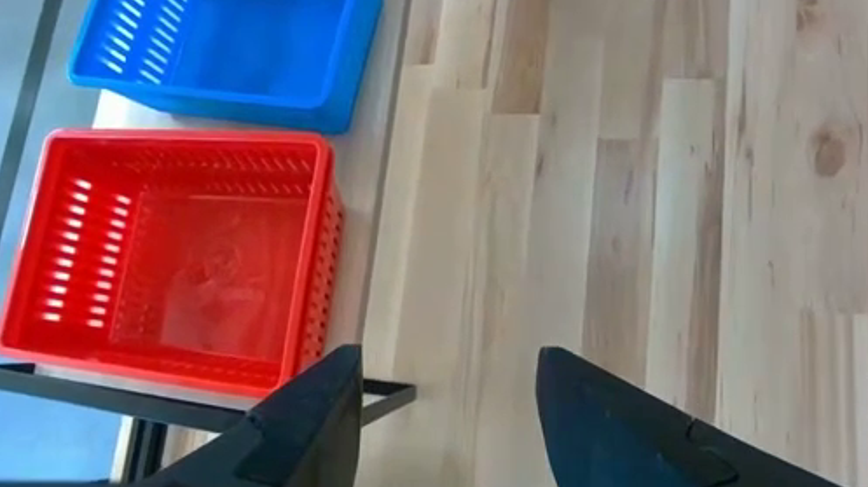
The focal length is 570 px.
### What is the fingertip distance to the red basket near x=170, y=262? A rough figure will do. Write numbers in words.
Twenty-six centimetres.

